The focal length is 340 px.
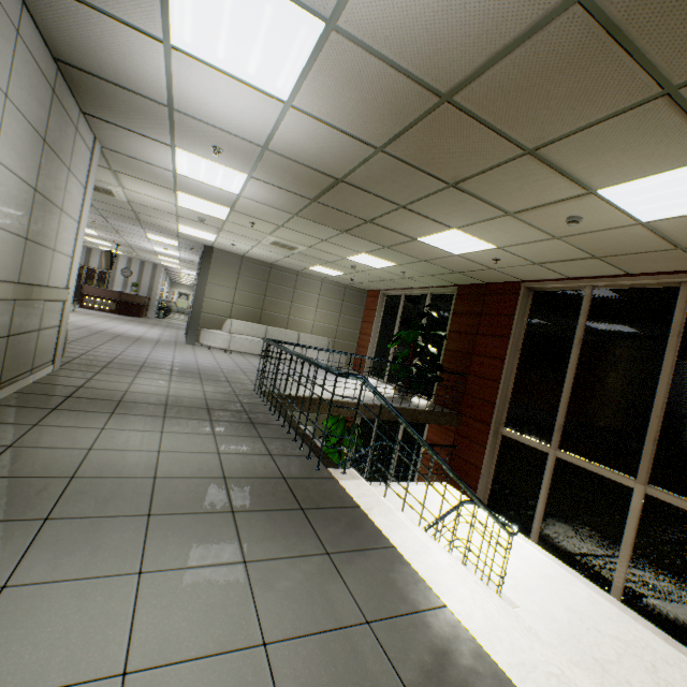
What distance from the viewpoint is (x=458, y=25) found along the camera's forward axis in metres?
2.07

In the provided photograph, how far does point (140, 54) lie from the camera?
2.89 m

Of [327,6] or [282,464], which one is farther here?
[282,464]

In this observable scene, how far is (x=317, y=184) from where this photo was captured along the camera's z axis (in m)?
4.74

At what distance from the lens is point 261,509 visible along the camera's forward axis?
242cm

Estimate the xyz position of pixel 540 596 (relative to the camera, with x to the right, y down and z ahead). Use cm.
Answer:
(280, 360, 489)

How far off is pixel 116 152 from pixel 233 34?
12.2 ft

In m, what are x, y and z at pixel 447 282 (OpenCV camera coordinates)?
(2.82, -1.65, 9.37)

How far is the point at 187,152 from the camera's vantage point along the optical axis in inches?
182

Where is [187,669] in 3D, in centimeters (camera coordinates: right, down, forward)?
(-58, 120, 126)

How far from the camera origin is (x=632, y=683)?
12.3 ft

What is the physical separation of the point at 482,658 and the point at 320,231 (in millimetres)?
6650

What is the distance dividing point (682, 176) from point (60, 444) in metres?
5.73

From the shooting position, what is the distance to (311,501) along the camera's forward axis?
2.68 meters

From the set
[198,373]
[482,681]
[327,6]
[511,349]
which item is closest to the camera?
[482,681]

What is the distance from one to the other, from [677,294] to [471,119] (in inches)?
192

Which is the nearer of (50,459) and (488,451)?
(50,459)

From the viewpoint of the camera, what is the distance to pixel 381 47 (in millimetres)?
2342

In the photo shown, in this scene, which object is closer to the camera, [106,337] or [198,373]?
[198,373]

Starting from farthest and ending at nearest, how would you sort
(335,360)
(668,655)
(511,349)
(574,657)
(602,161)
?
1. (335,360)
2. (511,349)
3. (668,655)
4. (574,657)
5. (602,161)

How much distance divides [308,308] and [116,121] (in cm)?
895

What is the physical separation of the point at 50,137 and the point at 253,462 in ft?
12.6

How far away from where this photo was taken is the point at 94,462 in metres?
2.60
